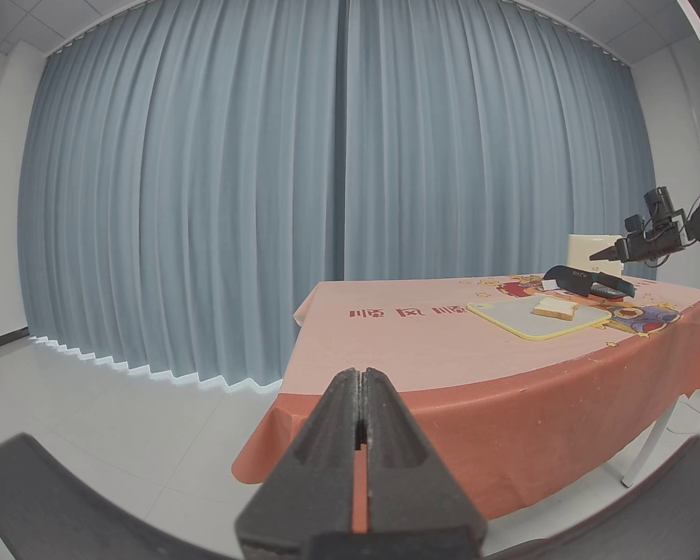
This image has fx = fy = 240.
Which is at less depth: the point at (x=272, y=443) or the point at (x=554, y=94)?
point at (x=272, y=443)
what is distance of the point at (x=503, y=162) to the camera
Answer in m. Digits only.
1.215
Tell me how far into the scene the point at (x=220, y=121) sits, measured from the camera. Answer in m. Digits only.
1.071
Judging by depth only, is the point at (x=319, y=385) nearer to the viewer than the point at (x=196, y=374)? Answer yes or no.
Yes
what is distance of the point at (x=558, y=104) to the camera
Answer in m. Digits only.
1.124
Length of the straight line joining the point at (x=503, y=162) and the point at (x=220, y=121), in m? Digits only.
1.672
